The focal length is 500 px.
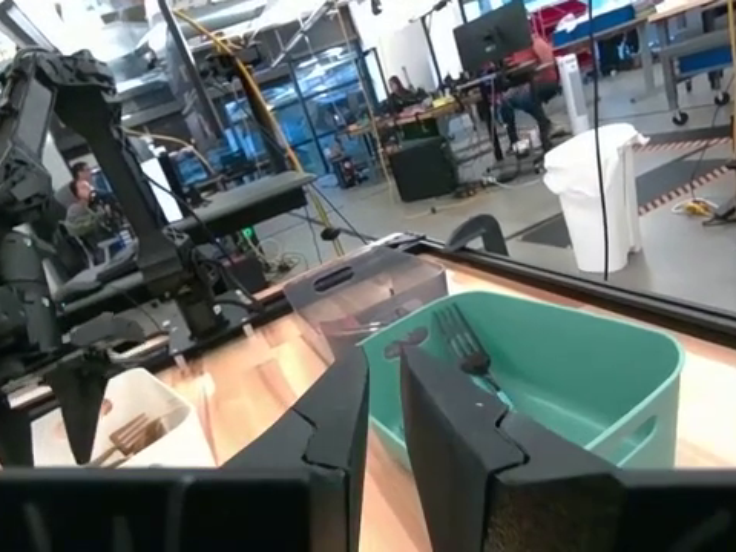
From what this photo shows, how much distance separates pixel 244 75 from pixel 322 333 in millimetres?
1224

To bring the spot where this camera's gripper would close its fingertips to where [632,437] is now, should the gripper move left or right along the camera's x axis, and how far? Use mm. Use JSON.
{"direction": "right", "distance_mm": 129}

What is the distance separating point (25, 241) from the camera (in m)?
0.42

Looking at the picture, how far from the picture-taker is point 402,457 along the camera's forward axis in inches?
13.19

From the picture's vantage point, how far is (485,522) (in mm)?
65

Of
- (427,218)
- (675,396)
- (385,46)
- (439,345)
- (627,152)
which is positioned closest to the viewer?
(675,396)

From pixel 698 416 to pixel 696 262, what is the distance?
2380mm

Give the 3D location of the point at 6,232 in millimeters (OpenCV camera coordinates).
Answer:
(-309, -37, 407)

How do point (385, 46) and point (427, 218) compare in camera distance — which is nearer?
point (427, 218)

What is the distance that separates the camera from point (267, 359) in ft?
2.03

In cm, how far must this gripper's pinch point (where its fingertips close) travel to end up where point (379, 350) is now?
30.2

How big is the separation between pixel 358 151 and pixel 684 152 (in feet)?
9.56

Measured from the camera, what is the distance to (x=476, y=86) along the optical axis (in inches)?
182.29

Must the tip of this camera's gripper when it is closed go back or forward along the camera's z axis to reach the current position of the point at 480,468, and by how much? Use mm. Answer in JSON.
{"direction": "back", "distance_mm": 44}

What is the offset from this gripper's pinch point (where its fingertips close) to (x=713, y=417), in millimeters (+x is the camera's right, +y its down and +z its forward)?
(216, 72, 217)

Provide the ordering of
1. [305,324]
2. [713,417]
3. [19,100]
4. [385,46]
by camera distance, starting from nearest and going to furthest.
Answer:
[713,417] < [19,100] < [305,324] < [385,46]

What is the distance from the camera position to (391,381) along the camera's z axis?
1.353ft

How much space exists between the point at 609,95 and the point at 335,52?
2856 millimetres

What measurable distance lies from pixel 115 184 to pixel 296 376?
353 millimetres

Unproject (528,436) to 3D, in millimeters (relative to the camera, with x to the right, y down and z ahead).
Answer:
(21, 22, 68)

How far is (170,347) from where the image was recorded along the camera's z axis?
0.72 metres

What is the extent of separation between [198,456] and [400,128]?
4.99m

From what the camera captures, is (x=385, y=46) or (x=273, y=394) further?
(x=385, y=46)

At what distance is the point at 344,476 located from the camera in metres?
0.06

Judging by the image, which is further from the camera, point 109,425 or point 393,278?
point 393,278

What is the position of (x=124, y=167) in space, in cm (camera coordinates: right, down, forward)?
(-31.7, -14.1, 63.1)

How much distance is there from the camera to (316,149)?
5232 mm
